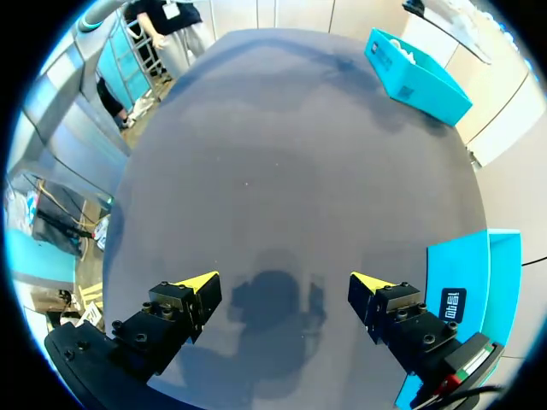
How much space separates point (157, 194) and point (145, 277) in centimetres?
15.1

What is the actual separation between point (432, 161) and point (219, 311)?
20.97 inches

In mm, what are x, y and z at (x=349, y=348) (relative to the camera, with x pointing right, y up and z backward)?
(98, -212, -204)

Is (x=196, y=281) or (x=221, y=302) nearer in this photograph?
(x=196, y=281)

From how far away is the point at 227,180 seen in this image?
27.9cm

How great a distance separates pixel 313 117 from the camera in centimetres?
32.6

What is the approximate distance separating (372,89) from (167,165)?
545 mm

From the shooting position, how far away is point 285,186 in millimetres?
278

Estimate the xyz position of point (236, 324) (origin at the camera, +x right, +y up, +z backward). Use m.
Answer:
(-0.070, -0.164, -0.214)

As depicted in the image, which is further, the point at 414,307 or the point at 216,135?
the point at 216,135

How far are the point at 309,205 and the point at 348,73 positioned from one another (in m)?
0.444

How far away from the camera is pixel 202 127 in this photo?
0.314 meters

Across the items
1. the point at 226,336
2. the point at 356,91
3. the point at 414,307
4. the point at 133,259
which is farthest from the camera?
the point at 356,91

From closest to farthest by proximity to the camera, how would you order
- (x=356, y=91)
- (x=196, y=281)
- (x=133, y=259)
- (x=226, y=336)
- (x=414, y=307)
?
(x=414, y=307), (x=196, y=281), (x=226, y=336), (x=133, y=259), (x=356, y=91)

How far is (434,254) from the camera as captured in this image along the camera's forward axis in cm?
24.3

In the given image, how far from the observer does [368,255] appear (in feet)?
0.816

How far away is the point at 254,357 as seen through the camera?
7.78 inches

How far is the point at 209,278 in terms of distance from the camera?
0.317 ft

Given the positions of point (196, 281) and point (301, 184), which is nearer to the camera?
point (196, 281)

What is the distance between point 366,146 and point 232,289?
34.0cm

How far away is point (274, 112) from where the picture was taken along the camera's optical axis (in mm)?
328

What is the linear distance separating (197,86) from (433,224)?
0.656 metres

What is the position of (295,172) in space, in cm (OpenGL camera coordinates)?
(1.6, 6.1, -28.6)
